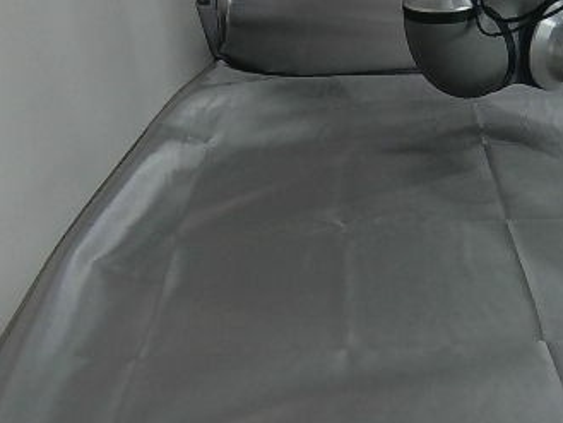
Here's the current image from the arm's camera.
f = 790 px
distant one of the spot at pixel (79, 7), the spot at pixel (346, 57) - The spot at pixel (346, 57)
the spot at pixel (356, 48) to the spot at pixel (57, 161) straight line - 673mm
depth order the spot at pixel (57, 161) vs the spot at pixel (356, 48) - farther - The spot at pixel (356, 48)
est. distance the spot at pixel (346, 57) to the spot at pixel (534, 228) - 588mm
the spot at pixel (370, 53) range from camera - 1327mm
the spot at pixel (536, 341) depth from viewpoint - 683mm
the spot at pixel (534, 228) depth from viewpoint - 844mm
